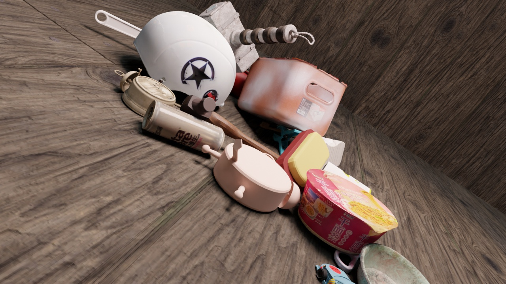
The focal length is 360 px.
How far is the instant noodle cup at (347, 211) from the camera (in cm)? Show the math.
Edge pixels: (307, 171), (395, 228)
Physical span parallel to the image plane: about 18.9 cm
Span in pixels = sqrt((395 - 307)^2 + (228 - 171)^2) = 105 px
Distance from the camera = focal length * physical span / span in pixels = 360 * 18.9 / 105 = 64.8 cm
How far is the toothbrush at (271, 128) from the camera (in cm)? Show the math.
Edge pixels: (259, 124), (296, 135)
Physical span parallel to the image plane: about 11.2 cm
Span in pixels = sqrt((296 - 259)^2 + (135 - 124)^2) = 39 px
Distance from the camera = focal length * physical span / span in pixels = 360 * 11.2 / 39 = 103.4 cm
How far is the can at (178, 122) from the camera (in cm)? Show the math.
Edge pixels: (145, 113), (222, 144)
Physical span parallel to the image plane: about 14.4 cm
Span in pixels = sqrt((222 - 145)^2 + (144 - 113)^2) = 83 px
Distance from the camera = focal length * physical span / span in pixels = 360 * 14.4 / 83 = 62.5 cm
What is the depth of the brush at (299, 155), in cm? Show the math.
Edge pixels: (321, 137), (286, 173)
Physical span parallel to the image plane: about 10.5 cm
Span in pixels = sqrt((321 - 286)^2 + (173 - 137)^2) = 50 px
Distance from the camera = focal length * physical span / span in pixels = 360 * 10.5 / 50 = 75.6 cm
